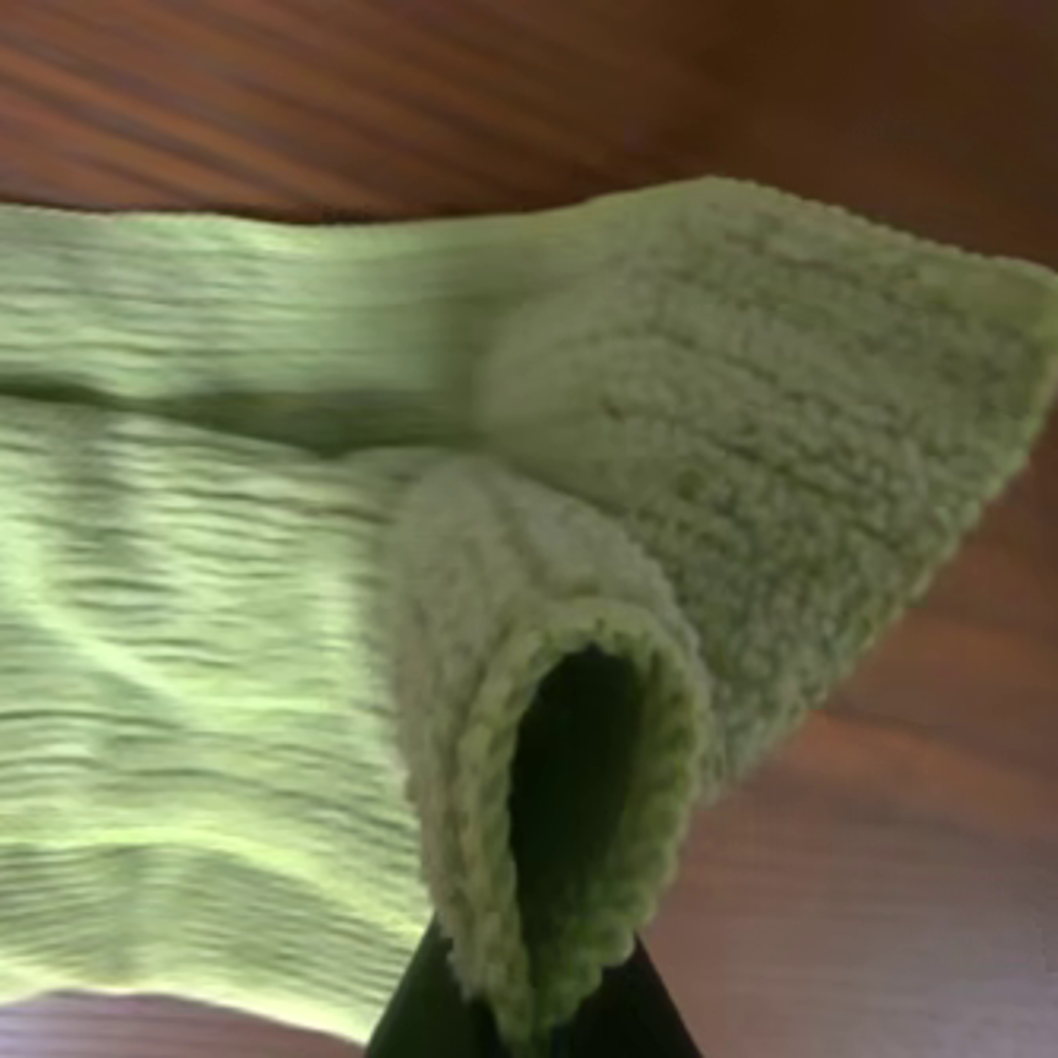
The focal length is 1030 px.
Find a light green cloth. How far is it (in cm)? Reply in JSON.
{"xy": [74, 533], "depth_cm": 16.0}
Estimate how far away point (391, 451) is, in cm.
17.5
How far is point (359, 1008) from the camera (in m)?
0.189
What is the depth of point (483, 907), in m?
0.074
